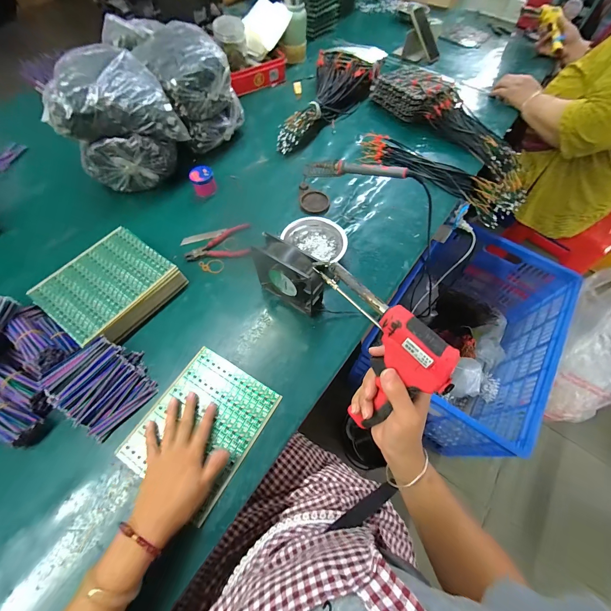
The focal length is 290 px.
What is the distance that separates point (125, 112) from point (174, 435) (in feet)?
1.908

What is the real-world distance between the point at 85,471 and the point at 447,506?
48.3cm

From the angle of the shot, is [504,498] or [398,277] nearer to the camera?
[398,277]

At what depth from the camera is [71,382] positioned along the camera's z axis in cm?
42.1

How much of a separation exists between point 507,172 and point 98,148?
919mm

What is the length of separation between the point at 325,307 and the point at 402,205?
0.318m

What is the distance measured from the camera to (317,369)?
0.473 metres

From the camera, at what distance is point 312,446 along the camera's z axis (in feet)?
1.755

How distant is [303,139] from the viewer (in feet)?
2.423

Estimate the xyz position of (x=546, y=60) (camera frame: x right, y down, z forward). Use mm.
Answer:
(839, -852, 994)

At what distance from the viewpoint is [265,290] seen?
542 mm

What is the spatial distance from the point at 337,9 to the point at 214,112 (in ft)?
2.565

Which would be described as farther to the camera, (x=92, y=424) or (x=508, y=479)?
(x=508, y=479)

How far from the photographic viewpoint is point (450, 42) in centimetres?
106.0

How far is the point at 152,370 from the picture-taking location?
18.83 inches

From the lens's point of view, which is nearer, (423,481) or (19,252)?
(423,481)

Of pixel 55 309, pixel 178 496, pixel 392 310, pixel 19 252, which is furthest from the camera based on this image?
pixel 19 252

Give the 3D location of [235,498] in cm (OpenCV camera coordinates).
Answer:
(-9.5, 26.1, 38.5)

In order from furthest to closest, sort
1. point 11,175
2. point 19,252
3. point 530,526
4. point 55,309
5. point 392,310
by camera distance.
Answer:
point 530,526 > point 11,175 > point 19,252 > point 55,309 > point 392,310

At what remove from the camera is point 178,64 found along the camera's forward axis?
575 mm

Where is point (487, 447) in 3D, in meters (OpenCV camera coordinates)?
(0.503, 0.392, 0.789)

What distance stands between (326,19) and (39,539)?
1527mm

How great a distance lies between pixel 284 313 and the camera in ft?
1.741
